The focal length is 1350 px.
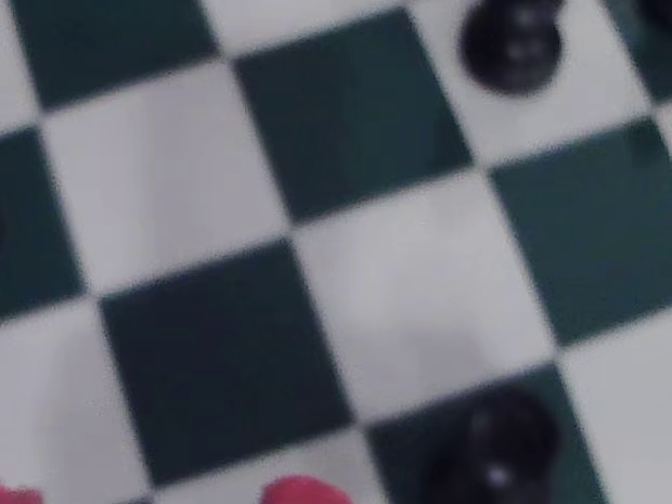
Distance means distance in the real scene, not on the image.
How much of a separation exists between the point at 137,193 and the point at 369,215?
3.9 centimetres

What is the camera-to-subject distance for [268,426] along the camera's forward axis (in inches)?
8.47

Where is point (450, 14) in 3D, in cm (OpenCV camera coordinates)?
(2.1, -4.3, 23.8)

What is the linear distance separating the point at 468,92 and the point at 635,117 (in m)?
0.03

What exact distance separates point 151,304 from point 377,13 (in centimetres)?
6.6

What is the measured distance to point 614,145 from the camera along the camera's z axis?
0.23m

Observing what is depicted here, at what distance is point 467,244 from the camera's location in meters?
0.23

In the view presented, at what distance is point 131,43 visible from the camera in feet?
0.77

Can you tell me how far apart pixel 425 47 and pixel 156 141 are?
1.99 inches

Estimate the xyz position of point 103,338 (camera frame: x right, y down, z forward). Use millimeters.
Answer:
(-38, 14, 219)

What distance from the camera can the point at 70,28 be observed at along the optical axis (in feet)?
0.77

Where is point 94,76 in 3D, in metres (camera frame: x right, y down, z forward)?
(-0.042, -0.031, 0.233)

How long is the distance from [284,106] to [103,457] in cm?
6.8

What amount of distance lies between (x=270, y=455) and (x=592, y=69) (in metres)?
0.09

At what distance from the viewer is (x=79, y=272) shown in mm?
222

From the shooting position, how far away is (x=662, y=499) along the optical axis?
0.21 meters

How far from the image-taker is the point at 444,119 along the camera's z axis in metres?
0.23

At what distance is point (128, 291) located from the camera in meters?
0.22
